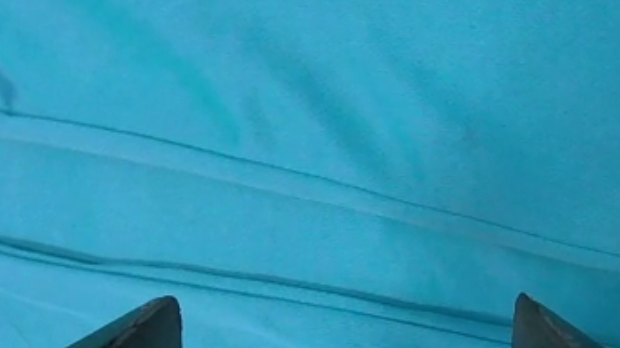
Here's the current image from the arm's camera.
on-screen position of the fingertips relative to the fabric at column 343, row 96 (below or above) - below
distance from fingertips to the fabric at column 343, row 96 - 90 mm
